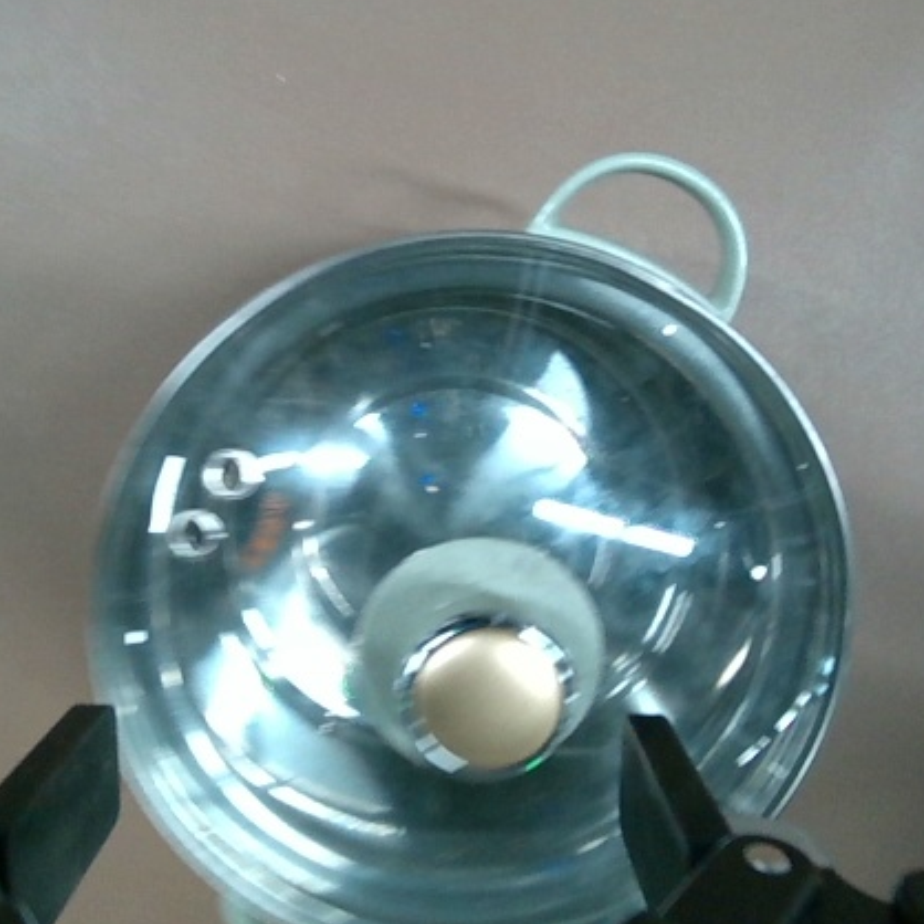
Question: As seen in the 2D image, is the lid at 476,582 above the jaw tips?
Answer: Yes.

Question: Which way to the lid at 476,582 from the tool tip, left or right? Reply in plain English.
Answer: The side of the gripper that the lid at 476,582 is on is the right.

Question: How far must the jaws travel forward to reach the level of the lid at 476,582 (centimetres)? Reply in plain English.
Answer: Only counting the approach direction, the lid at 476,582 is forward of the fingertip plane by 6.0 cm.

